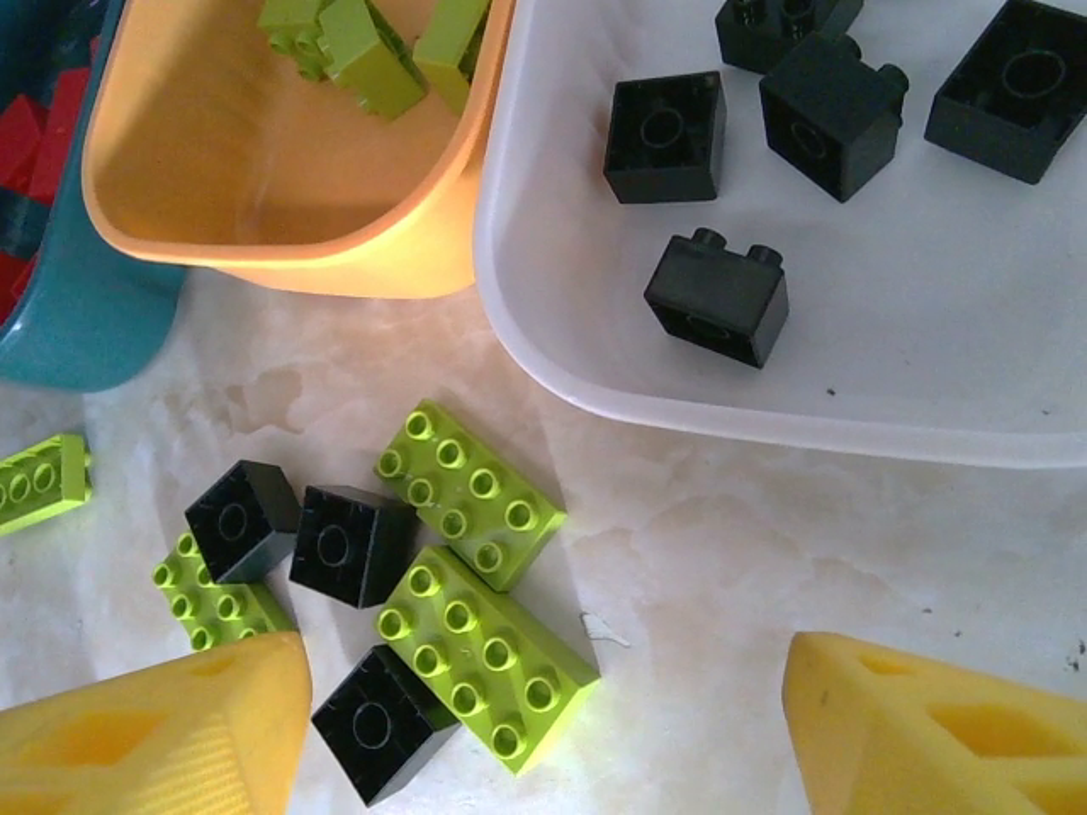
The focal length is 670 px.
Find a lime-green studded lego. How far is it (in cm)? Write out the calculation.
Location: (506, 678)
Opposite edges: (398, 587), (563, 729)
Size in the image = √((563 − 398)² + (729 − 587)²) = 218 px
True size ≈ 6.4 cm
Depth = focal length × true size ÷ size in the image = 670 × 6.4 ÷ 218 = 19.7 cm
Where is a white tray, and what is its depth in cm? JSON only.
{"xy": [934, 340], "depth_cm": 17.8}
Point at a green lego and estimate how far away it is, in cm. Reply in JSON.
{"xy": [43, 479], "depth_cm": 29.4}
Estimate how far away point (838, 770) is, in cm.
7.9
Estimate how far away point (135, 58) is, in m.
0.243
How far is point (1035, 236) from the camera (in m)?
0.174
